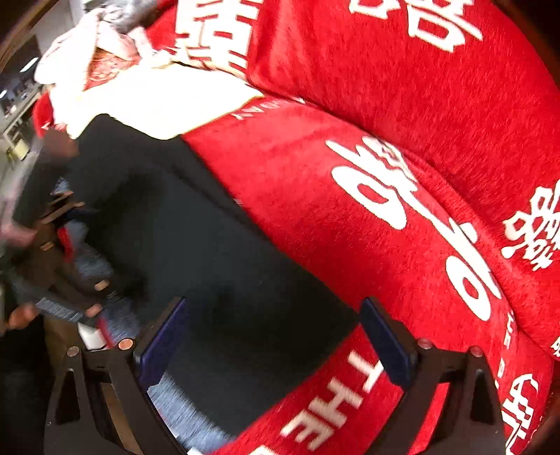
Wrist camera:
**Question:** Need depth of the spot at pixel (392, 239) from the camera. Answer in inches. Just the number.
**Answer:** 8.6

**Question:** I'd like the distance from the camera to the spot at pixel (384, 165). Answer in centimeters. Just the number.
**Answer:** 28.8

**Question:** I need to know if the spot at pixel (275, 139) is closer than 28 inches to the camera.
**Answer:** Yes.

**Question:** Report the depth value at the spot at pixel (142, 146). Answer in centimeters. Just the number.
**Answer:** 25.0

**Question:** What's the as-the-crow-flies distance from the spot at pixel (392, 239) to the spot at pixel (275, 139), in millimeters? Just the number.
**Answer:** 212

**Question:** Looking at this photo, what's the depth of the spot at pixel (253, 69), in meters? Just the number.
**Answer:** 0.385

